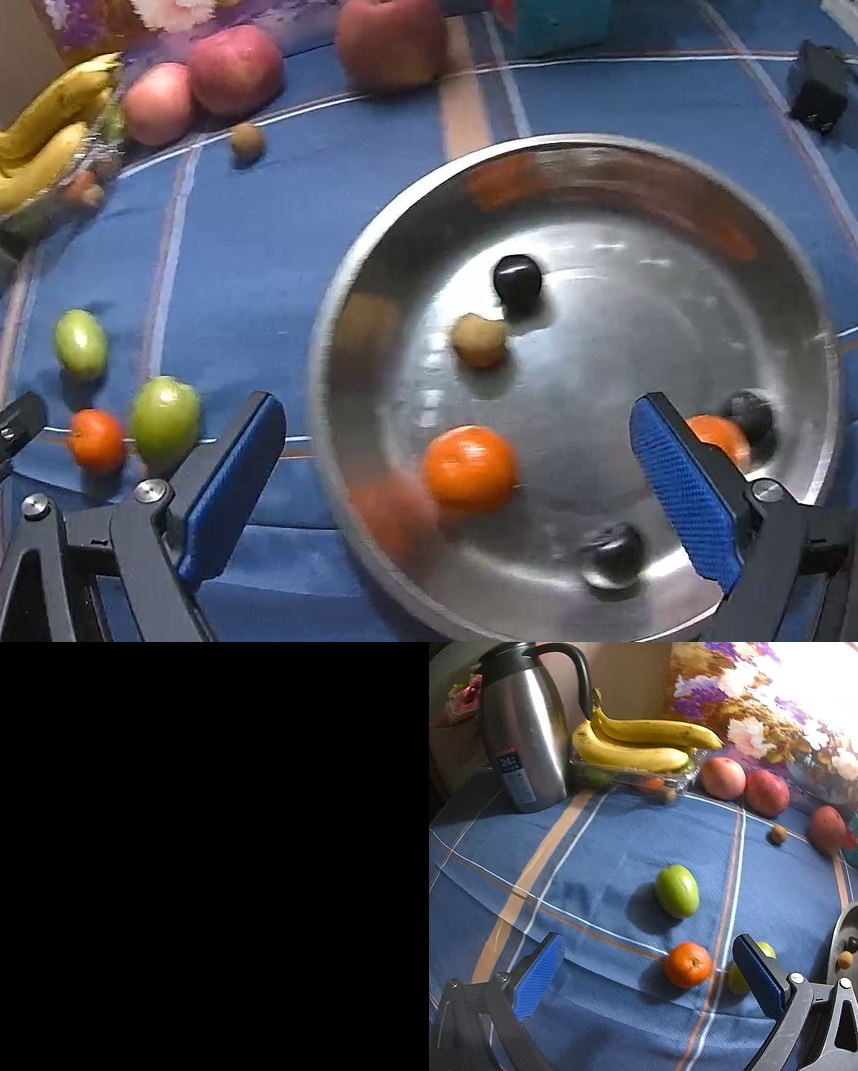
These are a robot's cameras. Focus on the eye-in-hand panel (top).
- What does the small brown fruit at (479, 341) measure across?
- 1.0 in
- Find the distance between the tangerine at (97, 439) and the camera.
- 7.1 in
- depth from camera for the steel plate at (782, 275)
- 6.7 in
